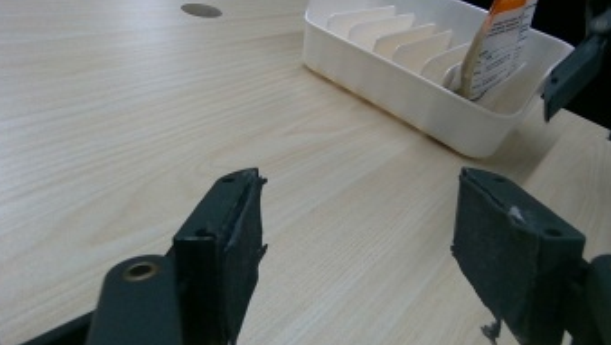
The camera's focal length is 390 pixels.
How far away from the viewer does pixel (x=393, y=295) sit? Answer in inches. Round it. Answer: I'd say 8 in.
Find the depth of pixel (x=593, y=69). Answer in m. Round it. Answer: Roughly 0.19 m from the viewpoint.
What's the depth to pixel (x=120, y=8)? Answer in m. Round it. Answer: Approximately 0.45 m.
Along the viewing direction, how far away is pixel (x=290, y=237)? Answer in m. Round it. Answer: Maybe 0.23 m.
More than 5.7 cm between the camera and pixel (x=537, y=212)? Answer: Yes
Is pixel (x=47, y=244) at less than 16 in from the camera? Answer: Yes
